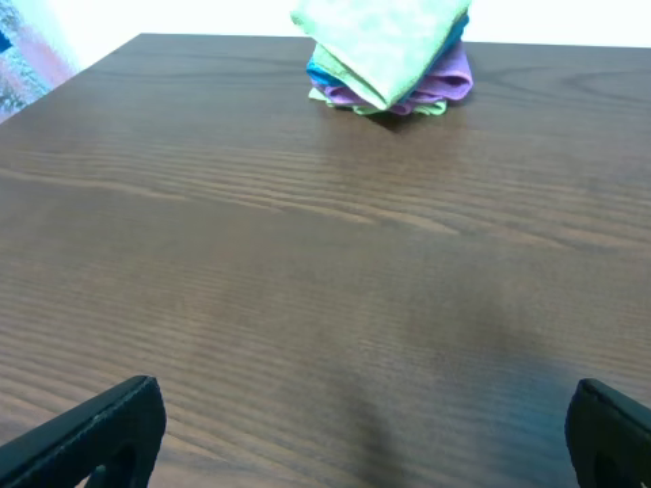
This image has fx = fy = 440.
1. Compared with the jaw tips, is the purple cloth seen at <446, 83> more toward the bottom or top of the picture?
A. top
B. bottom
A
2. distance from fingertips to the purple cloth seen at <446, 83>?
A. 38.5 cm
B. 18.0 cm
A
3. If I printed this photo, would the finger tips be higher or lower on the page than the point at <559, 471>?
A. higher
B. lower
A
